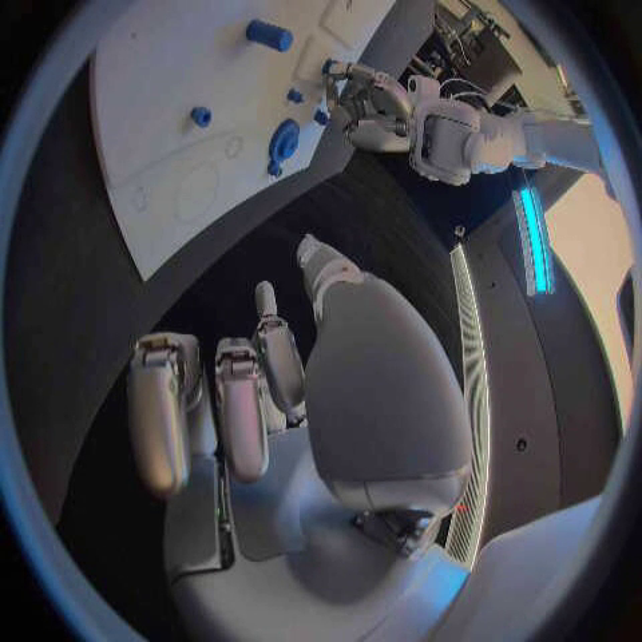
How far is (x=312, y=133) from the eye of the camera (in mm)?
284

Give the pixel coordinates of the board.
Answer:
(161, 149)

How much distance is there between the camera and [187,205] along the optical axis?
0.529 ft

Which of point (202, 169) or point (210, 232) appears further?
point (210, 232)

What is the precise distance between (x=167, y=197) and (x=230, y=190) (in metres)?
0.103

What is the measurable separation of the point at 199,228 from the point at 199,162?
0.085 m

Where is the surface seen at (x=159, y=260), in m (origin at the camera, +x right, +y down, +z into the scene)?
(-0.192, -0.060, 0.169)

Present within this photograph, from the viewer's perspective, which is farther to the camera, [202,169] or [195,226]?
[195,226]

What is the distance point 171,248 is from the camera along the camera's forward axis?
6.99 inches

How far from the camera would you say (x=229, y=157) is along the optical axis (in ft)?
0.555

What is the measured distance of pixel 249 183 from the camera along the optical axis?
24.4 cm

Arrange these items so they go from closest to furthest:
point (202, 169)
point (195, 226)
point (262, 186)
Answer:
point (202, 169) → point (195, 226) → point (262, 186)

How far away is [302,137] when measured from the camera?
0.269 metres

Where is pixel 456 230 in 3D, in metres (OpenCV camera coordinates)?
(2.116, -1.078, 2.085)

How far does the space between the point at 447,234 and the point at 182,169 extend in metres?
3.086

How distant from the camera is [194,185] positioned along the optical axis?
0.152m

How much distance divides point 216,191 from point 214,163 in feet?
0.123

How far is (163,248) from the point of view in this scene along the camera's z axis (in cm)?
16.4
